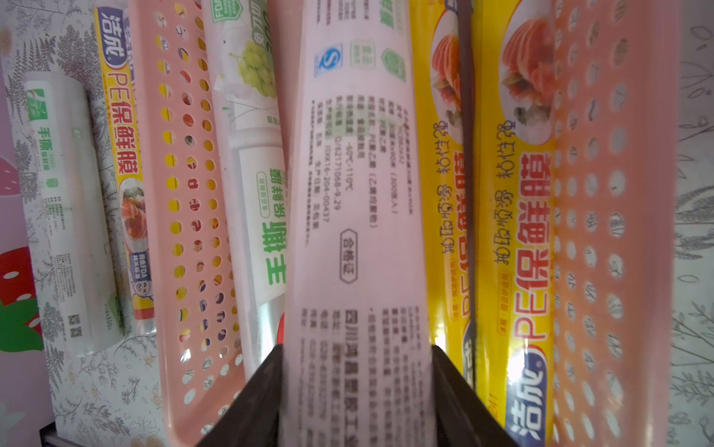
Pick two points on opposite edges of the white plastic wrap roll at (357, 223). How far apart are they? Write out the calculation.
Physical size ≈ 4.8 cm
Endpoints: (290, 223), (422, 223)
Size in pixels = 422 - 290 = 132 px
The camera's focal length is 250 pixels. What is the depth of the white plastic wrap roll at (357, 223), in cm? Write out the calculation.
Depth = focal length × physical size / size in pixels = 250 × 4.8 / 132 = 9.1 cm
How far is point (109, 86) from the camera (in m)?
0.244
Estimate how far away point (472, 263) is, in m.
0.154
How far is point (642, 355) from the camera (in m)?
0.088
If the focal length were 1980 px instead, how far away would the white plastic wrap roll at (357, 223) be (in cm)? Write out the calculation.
Depth = focal length × physical size / size in pixels = 1980 × 4.8 / 132 = 72.0 cm
